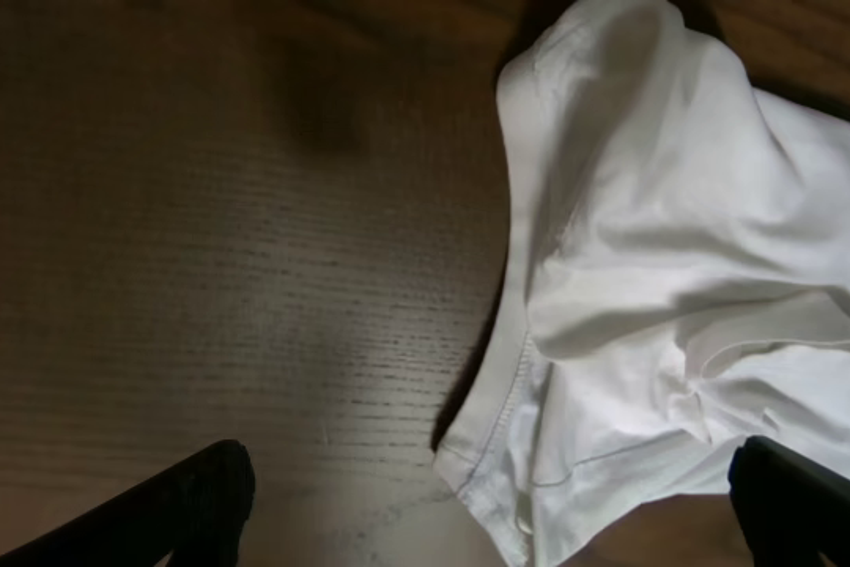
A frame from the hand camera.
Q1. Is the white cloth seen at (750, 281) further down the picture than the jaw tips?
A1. No

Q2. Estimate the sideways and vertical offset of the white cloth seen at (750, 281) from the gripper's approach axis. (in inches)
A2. Right: 4.3 in, down: 0.9 in

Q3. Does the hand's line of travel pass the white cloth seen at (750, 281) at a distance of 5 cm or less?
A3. No

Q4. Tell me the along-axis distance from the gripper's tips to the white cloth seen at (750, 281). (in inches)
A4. 4.9 in

